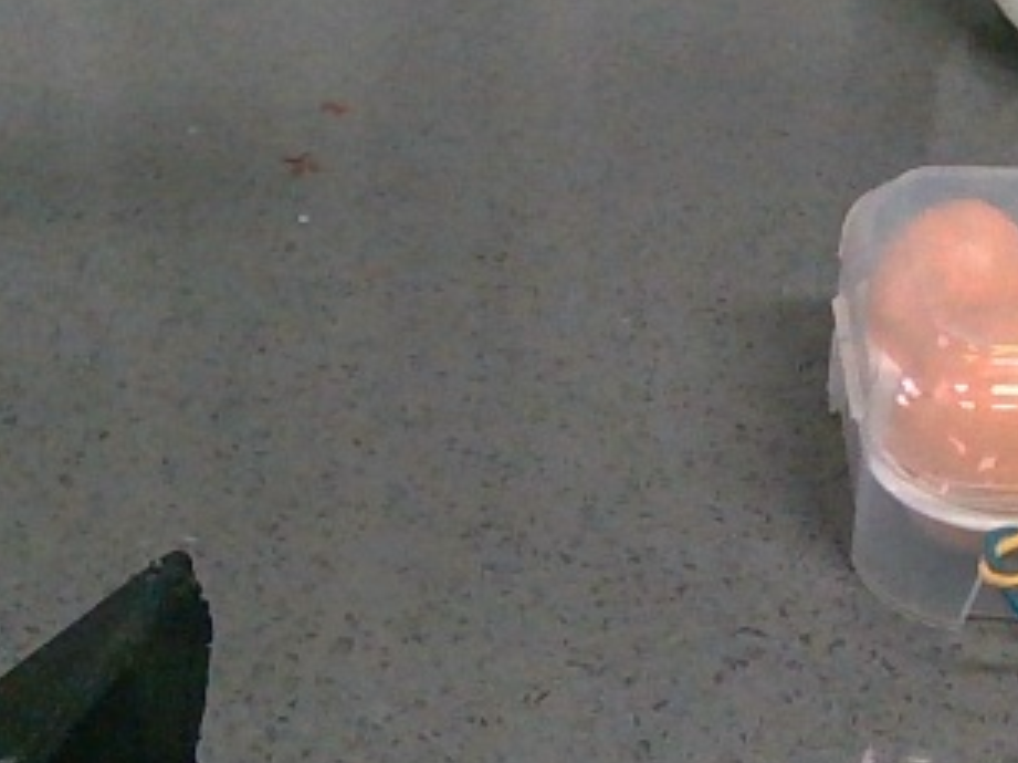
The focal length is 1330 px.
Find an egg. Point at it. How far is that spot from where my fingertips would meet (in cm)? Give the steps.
Where the fingertips would meet: pixel (744, 605), depth ≈ 10.2 cm
Egg: pixel (996, 413), depth ≈ 25.4 cm
Ahead = object depth − fingertip depth = 25.4 − 10.2 = 15.2 cm
Right of the fingertips ≈ 6.2 cm
Down from the fingertips ≈ -0.5 cm
Straight-line distance = √(ahead² + right² + down²) = √(15.2² + 6.2² + (-0.5)²) = 16.4 cm
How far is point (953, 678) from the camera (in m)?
0.263
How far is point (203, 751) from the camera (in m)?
0.240
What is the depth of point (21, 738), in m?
0.077
